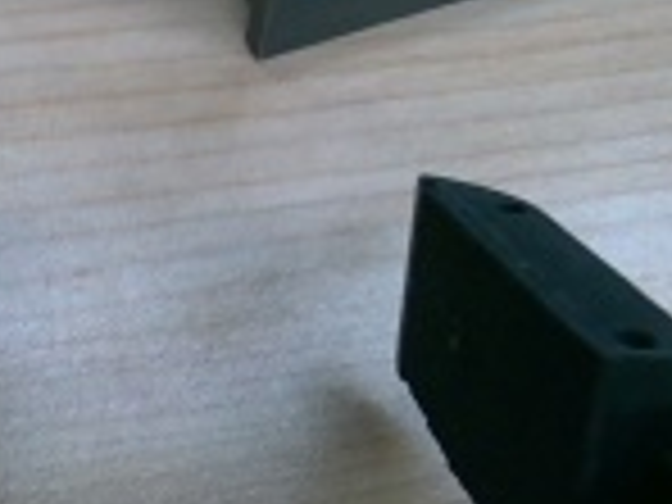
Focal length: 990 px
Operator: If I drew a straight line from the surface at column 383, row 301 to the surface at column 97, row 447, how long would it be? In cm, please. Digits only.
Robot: 4.0
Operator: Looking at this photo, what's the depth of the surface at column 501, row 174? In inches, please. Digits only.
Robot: 5.6
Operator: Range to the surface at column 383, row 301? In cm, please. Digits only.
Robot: 12.8
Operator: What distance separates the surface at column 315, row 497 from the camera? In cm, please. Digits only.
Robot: 11.4
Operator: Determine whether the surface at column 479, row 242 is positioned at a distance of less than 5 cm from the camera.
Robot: no
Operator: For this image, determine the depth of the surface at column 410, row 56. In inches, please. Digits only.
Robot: 5.8
